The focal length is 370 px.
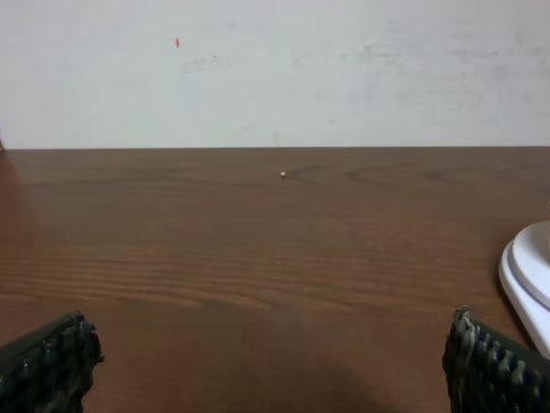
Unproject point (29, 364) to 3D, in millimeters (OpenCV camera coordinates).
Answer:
(-49, 31, 73)

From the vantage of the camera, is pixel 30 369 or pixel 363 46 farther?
pixel 363 46

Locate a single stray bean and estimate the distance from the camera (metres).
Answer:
(283,173), 0.534 metres

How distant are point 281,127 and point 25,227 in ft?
1.236

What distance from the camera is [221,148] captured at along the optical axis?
2.042 feet

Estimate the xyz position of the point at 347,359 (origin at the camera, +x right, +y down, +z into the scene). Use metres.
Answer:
(0.053, 0.112, 0.271)

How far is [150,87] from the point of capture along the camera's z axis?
0.581 metres

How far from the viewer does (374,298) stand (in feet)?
1.055

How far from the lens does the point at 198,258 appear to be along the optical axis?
1.236 ft

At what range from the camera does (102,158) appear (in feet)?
1.983

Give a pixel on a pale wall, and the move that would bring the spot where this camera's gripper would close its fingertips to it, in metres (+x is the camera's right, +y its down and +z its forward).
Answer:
(305, 69), offset (0.046, -0.236, 0.455)

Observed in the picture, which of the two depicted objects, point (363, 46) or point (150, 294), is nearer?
point (150, 294)

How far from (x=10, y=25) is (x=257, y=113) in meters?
0.388

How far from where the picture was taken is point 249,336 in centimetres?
29.2

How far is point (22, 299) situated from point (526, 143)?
69.5 cm

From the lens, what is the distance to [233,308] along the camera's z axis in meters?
0.318

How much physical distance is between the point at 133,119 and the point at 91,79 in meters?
0.085

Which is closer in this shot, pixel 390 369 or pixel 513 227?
pixel 390 369

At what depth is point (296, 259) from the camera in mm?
369
